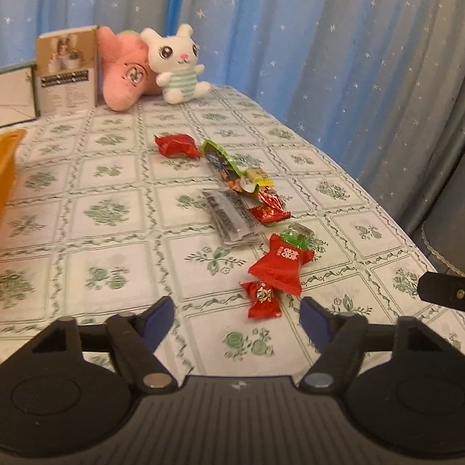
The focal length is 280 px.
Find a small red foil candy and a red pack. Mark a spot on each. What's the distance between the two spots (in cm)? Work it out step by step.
Small red foil candy: pixel (265, 306), depth ≈ 21.5 cm
Red pack: pixel (279, 266), depth ≈ 23.3 cm
Gap across the image ≈ 3.3 cm
Depth gap = 23.3 - 21.5 = 1.8 cm
Total distance = √(gap across the image² + depth gap²) = √(3.3² + 1.8²) = 3.8 cm
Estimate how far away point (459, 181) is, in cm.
86.3
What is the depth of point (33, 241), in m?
0.229
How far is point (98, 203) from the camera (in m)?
0.284
